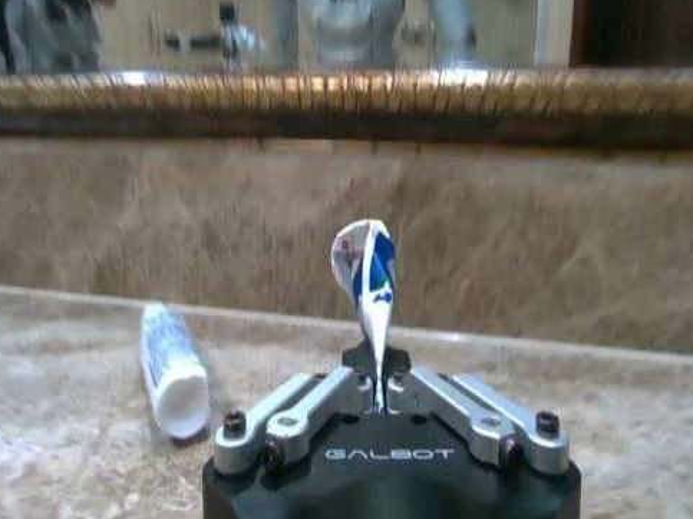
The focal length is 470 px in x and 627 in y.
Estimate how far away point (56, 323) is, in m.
0.438
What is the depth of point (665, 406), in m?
0.304
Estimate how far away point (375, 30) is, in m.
1.054
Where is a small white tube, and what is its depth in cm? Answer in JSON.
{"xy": [175, 373], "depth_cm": 29.0}
